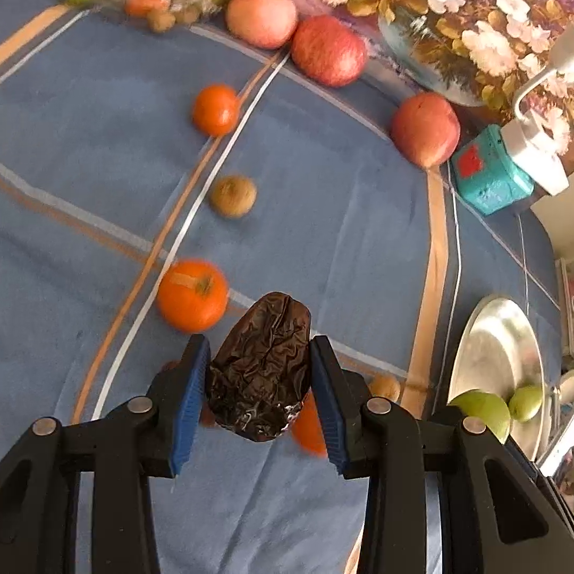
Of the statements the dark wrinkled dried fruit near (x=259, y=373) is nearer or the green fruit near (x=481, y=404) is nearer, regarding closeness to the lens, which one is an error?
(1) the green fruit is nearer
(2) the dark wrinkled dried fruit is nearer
1
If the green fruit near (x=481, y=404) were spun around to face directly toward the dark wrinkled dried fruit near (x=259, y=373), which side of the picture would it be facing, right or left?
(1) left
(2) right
1
